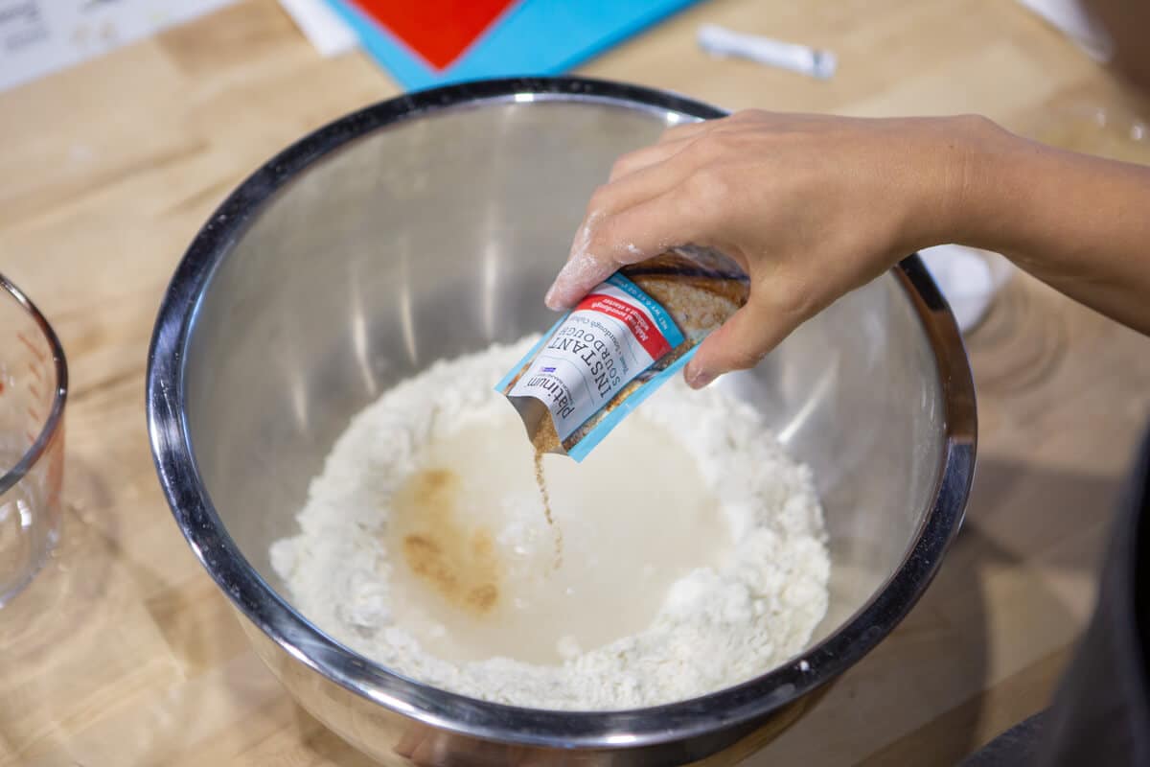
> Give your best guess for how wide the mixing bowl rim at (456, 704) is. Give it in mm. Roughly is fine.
291 millimeters.
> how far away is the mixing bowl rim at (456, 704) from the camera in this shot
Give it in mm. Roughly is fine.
564 millimeters.
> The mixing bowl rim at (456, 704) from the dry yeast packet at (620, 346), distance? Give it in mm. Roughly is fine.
156 millimeters.
